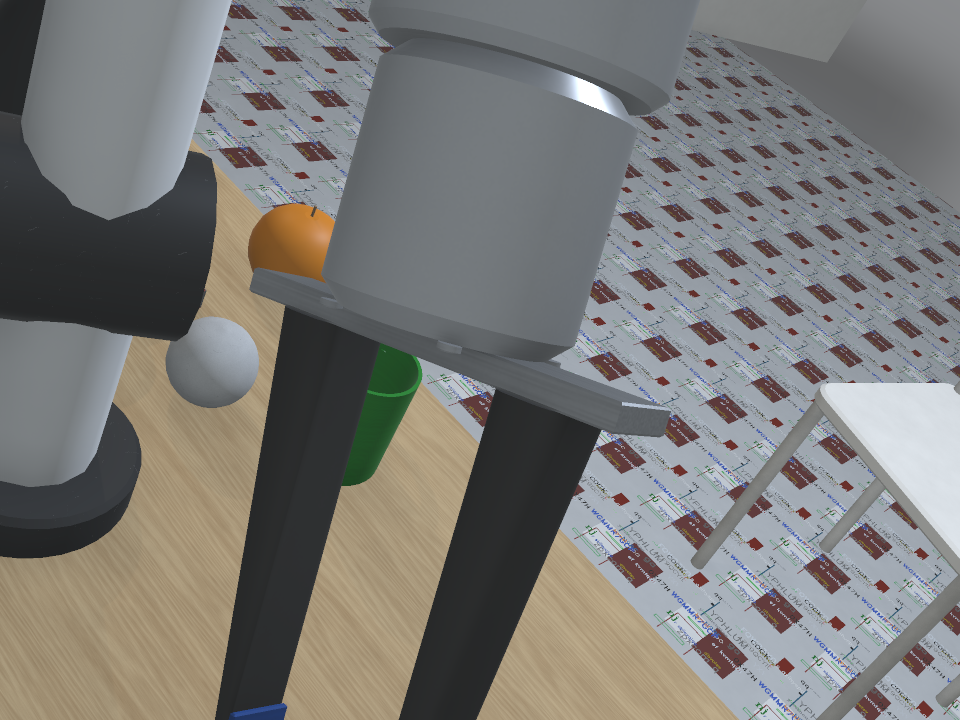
1. Taking depth into account, what's the distance between the ball at <213, 363> and the point at <161, 544>? No need to be exact.
about 14 cm
2. Depth check: is the point at <61, 378> in front of the ball at <213, 363> from the camera's point of view?
yes
3. What is the depth value of the point at <248, 218>? No need to be exact.
about 108 cm
